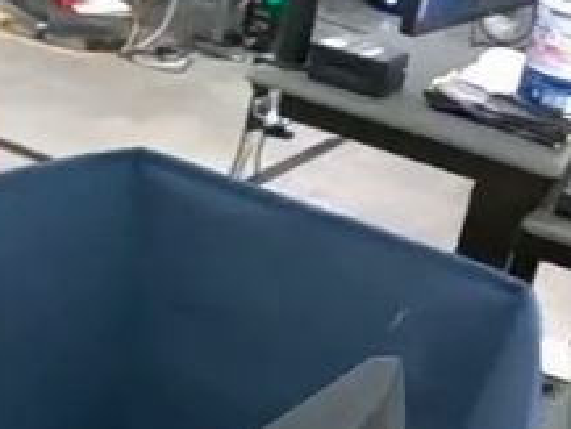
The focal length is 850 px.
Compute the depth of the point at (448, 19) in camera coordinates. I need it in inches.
44.4in.
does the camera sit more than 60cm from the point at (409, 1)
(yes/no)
yes
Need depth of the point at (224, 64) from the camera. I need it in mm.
I'd say 4779mm.
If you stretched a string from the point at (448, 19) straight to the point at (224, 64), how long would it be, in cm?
The distance is about 372.6cm.
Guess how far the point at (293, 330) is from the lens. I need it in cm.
51.8cm, roughly.
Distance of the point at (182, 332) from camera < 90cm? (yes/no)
yes
